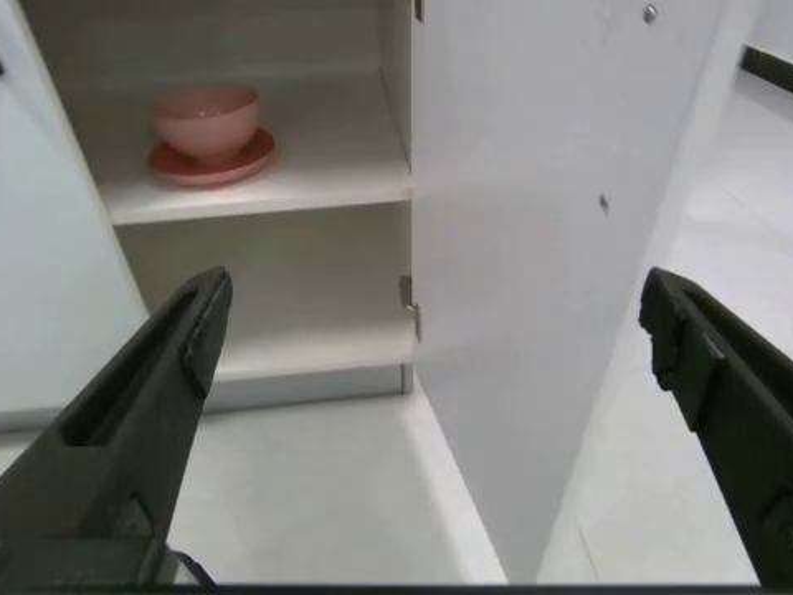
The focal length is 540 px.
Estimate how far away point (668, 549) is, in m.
0.726
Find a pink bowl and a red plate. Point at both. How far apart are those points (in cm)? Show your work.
Pink bowl: pixel (204, 131), depth ≈ 67.5 cm
Red plate: pixel (185, 172), depth ≈ 67.9 cm
Gap in the image plane ≈ 5.7 cm
Depth gap = 67.9 − 67.5 = 0.4 cm
Straight-line distance = √(gap in the image plane² + depth gap²) = √(5.7² + 0.4²) = 5.7 cm
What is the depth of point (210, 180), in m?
0.675
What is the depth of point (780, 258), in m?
1.196
